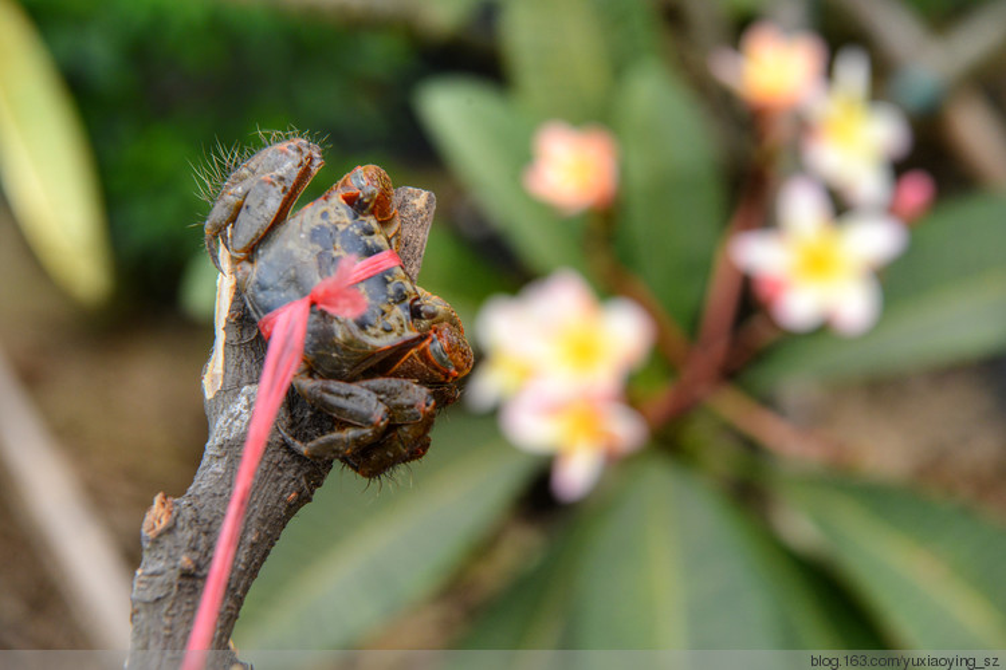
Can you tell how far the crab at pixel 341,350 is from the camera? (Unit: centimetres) Close to 15.5 cm.
